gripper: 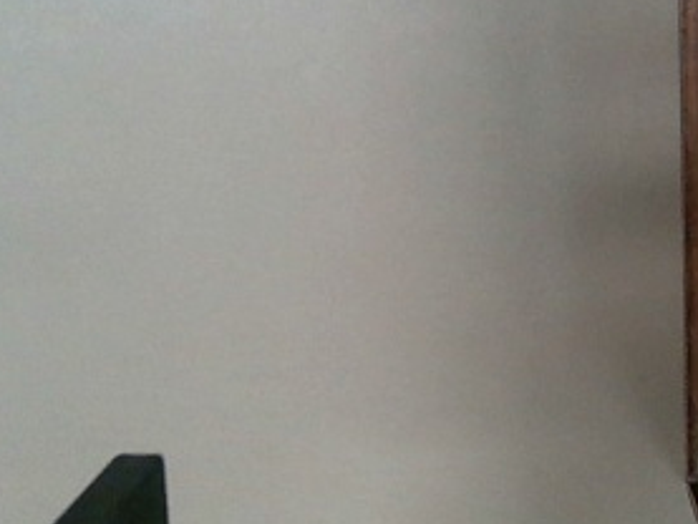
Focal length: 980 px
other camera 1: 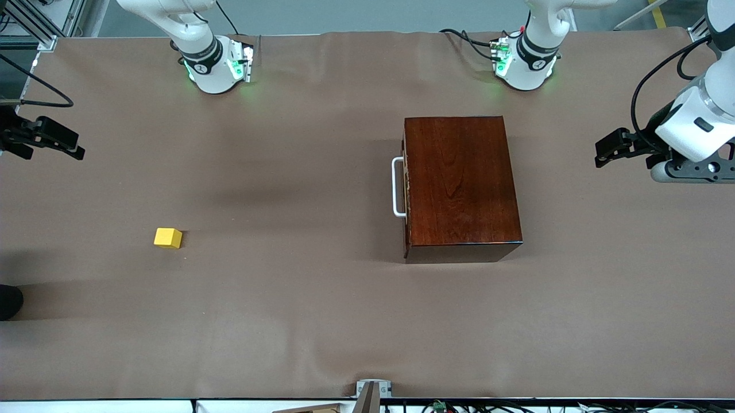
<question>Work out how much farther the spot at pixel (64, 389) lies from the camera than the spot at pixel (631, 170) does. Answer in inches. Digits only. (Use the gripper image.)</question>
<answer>4.1</answer>
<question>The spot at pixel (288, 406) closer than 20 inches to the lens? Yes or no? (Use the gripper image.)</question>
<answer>no</answer>
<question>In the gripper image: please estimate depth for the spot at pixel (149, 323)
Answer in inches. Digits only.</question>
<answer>25.6</answer>
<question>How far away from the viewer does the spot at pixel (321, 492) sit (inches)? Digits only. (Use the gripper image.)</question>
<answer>26.2</answer>
